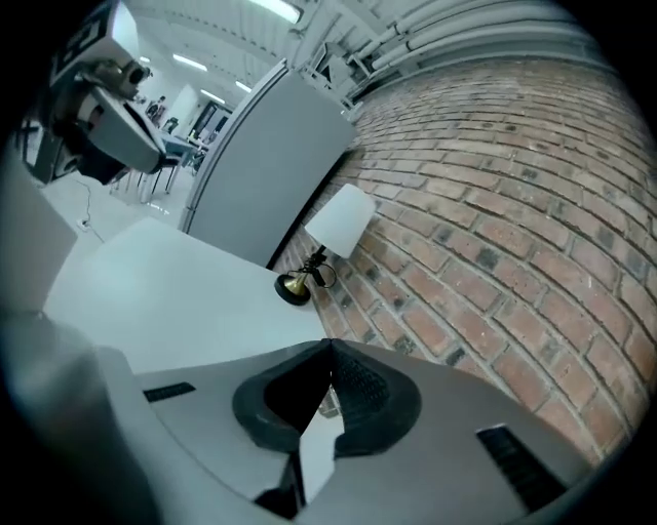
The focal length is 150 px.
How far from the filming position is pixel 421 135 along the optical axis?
1.459 ft

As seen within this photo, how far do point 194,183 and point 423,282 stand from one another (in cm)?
97.0

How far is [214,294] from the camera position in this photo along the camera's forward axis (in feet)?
0.996

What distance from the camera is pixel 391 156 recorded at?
21.10 inches

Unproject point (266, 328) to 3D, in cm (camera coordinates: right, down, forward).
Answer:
(-14.8, 15.5, 32.9)

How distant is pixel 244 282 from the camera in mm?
408

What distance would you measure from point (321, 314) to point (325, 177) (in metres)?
0.862

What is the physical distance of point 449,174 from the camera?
0.323 meters

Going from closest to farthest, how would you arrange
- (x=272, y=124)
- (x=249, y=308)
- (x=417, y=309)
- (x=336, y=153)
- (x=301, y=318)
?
(x=417, y=309) → (x=249, y=308) → (x=301, y=318) → (x=272, y=124) → (x=336, y=153)

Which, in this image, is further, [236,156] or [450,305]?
[236,156]

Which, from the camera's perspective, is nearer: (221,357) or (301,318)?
(221,357)

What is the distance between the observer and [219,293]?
1.038ft

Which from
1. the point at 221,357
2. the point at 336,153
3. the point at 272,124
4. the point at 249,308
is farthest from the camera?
the point at 336,153

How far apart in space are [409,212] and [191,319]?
1.832ft

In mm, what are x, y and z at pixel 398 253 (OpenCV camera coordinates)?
(172, -21, 368)

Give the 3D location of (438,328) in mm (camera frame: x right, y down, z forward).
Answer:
(201, 123, 239)

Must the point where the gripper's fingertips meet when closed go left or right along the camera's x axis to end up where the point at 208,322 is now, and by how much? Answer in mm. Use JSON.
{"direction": "left", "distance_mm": 229}

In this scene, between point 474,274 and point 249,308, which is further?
point 249,308

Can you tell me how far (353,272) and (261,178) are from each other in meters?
0.635

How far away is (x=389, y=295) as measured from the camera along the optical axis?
346 millimetres

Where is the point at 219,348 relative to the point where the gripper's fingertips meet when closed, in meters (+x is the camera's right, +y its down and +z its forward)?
(-0.191, 0.101, 0.114)

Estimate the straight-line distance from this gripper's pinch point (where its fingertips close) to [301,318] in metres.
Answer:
0.358

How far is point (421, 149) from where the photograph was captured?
1.400 feet

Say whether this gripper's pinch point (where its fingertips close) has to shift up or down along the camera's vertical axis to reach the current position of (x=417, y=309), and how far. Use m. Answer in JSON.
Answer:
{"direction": "down", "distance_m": 0.043}

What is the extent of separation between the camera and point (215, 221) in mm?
683

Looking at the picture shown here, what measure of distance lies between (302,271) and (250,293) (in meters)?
0.170

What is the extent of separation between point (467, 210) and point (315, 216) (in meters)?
0.378
